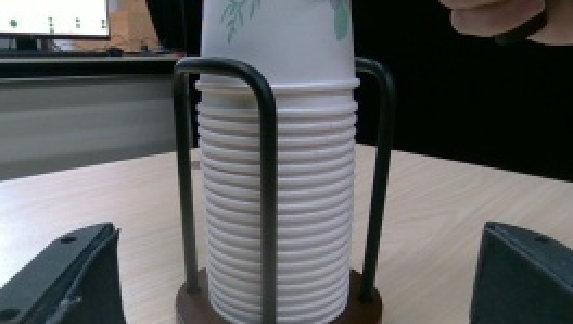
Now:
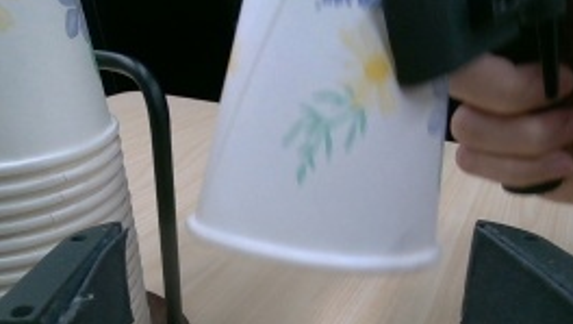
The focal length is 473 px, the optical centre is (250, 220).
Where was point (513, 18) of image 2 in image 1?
moved
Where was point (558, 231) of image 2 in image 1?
out of view
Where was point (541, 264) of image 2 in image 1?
on the gripper
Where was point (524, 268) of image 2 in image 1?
on the gripper
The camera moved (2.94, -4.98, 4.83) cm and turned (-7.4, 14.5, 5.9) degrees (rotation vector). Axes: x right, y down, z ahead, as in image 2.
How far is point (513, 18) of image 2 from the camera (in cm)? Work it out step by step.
In image 1: it moved, so can't triangulate
Depth by eye ≈ 11.3 cm
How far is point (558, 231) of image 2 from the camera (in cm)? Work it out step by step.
In image 1: out of view, so can't triangulate
Depth by eye ≈ 32.4 cm
